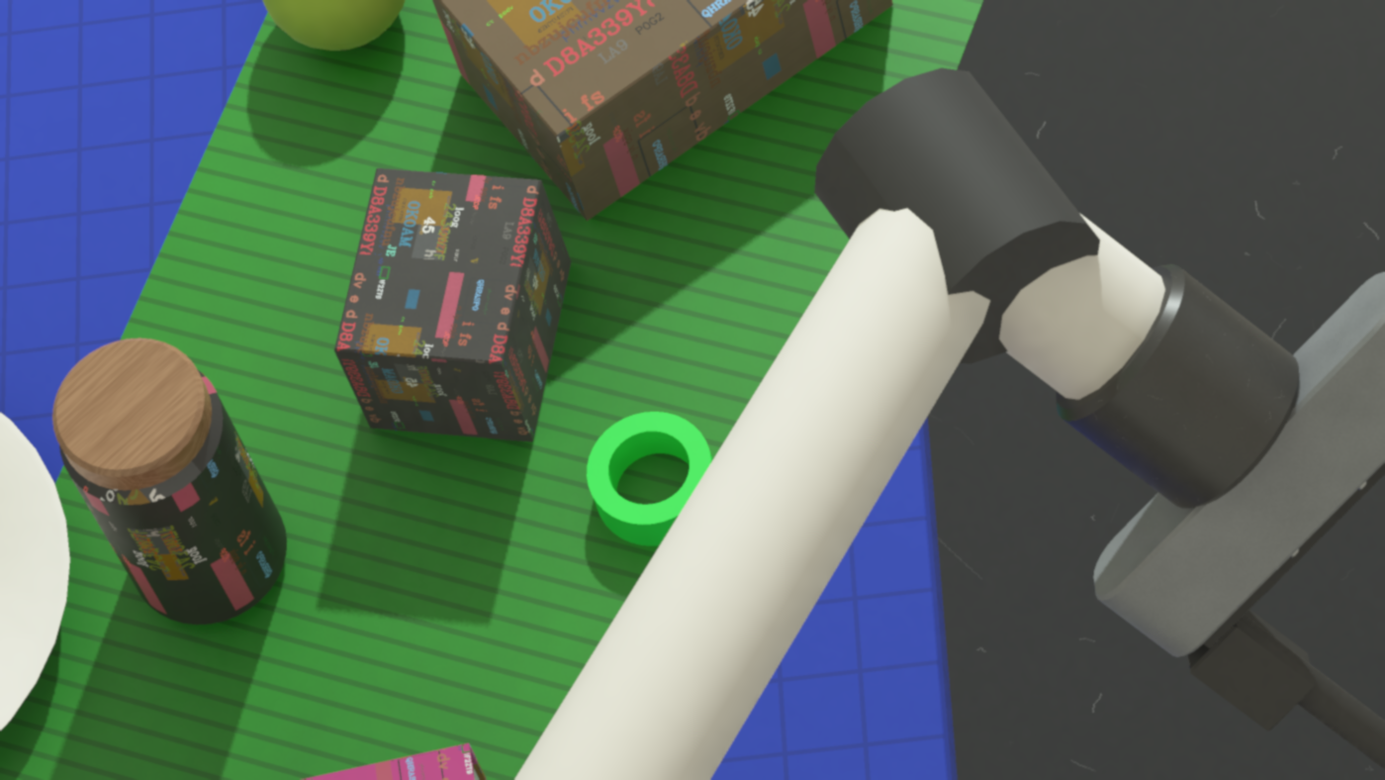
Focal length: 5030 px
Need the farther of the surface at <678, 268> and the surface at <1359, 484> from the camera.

surface at <678, 268>

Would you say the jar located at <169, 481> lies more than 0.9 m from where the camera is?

Yes.

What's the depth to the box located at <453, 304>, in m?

1.94

